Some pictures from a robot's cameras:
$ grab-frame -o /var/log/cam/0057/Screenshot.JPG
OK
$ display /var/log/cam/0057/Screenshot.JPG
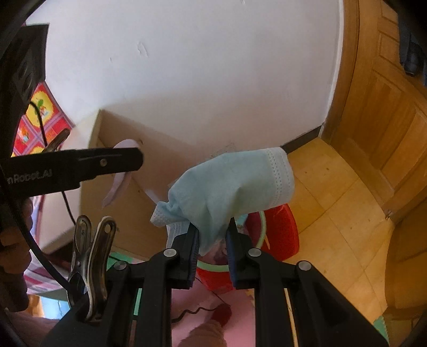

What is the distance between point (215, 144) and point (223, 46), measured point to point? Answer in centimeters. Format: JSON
{"answer_cm": 42.9}
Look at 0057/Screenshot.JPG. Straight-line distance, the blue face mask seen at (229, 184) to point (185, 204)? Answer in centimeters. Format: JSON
{"answer_cm": 3.4}
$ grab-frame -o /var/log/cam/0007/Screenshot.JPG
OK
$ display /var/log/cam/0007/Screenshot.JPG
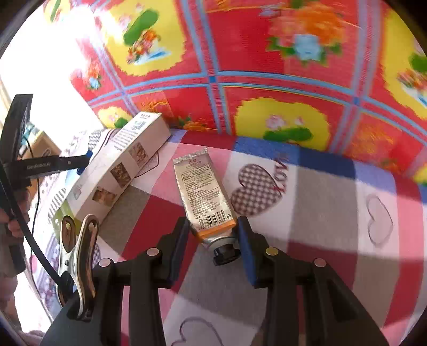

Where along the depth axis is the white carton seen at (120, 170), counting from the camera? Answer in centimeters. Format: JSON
{"answer_cm": 15.8}
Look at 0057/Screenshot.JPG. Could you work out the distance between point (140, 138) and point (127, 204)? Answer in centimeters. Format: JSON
{"answer_cm": 24.0}
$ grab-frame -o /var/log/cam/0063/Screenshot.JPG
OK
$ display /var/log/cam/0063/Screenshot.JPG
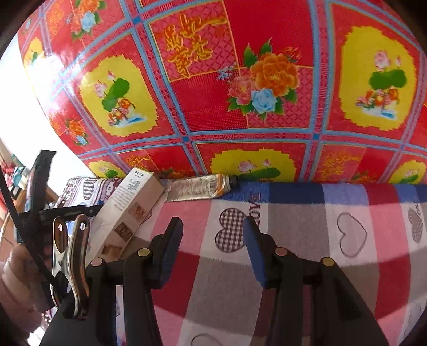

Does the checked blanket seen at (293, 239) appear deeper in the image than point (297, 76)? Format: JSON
{"answer": true}
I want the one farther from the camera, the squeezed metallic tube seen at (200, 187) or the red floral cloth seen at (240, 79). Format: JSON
{"answer": "squeezed metallic tube"}
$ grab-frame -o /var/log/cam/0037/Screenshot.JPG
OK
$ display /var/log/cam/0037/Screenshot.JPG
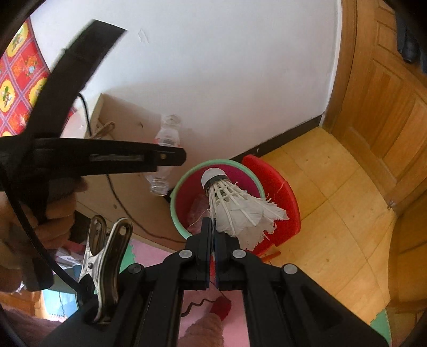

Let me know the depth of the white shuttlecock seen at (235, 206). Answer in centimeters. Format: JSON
{"answer_cm": 12.0}
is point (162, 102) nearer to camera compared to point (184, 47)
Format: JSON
{"answer": false}
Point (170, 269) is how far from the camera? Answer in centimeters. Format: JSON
{"answer_cm": 6.6}
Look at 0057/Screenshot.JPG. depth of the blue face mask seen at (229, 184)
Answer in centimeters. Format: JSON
{"answer_cm": 11.1}
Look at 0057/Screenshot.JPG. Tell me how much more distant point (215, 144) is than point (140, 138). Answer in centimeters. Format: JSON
{"answer_cm": 19.6}
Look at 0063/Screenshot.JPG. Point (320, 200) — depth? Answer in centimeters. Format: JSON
{"answer_cm": 17.1}
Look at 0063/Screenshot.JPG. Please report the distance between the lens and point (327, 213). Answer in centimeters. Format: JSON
{"answer_cm": 15.9}
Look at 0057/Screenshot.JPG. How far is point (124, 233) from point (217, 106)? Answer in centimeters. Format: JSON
{"answer_cm": 53.7}
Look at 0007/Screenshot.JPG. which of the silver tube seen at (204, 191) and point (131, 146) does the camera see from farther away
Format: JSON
{"answer": "point (131, 146)"}
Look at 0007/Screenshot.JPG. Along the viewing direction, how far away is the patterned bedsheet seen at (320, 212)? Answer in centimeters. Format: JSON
{"answer_cm": 11.9}
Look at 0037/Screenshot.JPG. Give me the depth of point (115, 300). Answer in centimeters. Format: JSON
{"answer_cm": 4.4}
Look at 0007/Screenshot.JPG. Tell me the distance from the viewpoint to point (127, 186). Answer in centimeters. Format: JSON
{"answer_cm": 17.7}
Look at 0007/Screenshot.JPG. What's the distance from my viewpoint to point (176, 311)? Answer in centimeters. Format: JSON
{"answer_cm": 9.7}
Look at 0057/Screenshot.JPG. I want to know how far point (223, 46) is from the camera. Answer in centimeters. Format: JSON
{"answer_cm": 41.1}
